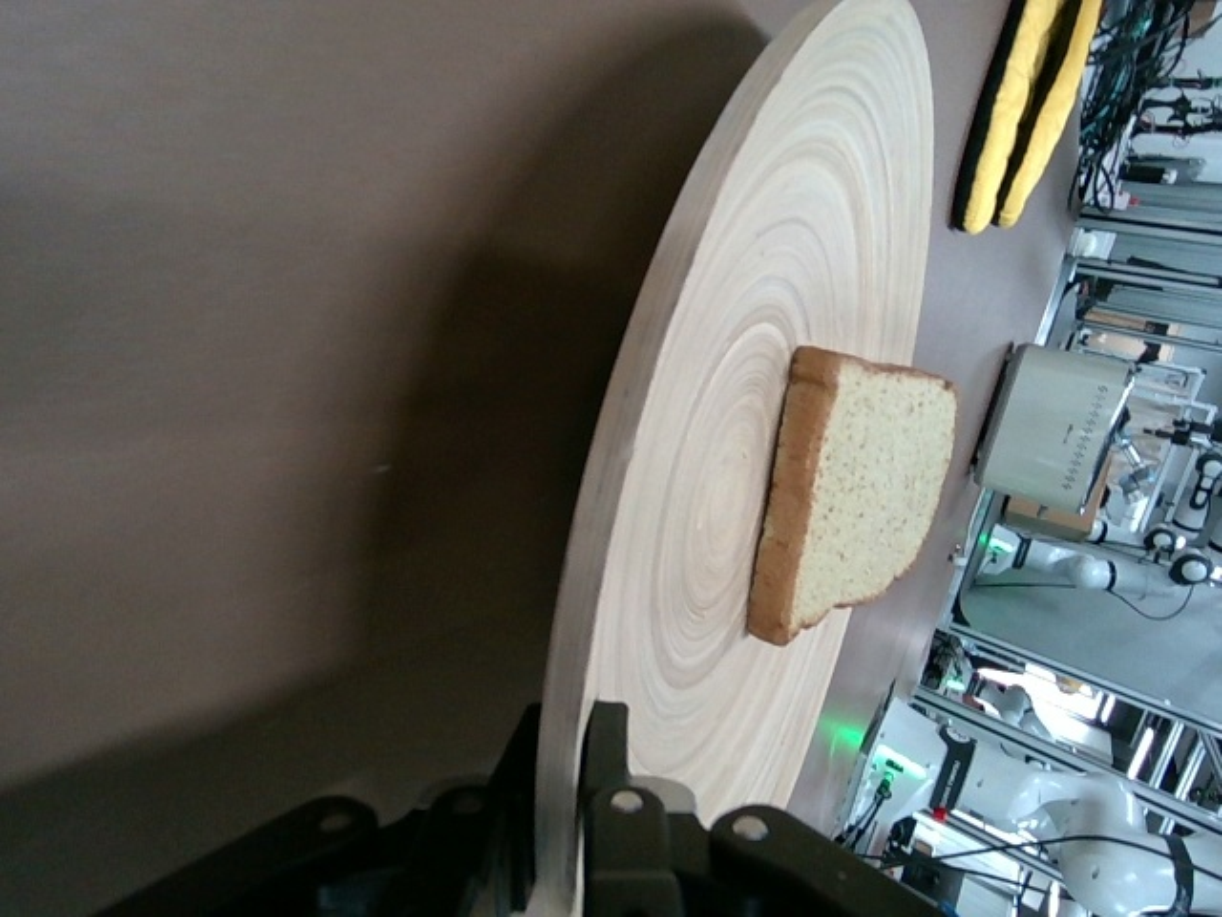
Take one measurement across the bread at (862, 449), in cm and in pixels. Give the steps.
True size ≈ 10.2 cm
Opposite edges: (832, 609), (879, 364)
Size in the image = √((879 − 832)² + (609 − 364)²) = 249 px
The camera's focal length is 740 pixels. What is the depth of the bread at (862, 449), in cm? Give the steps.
Depth = focal length × true size ÷ size in the image = 740 × 10.2 ÷ 249 = 30.3 cm
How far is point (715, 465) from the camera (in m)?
0.228
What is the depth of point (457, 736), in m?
0.195
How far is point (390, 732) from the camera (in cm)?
17.2
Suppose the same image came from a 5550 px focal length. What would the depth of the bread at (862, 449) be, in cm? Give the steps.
Depth = focal length × true size ÷ size in the image = 5550 × 10.2 ÷ 249 = 227.3 cm
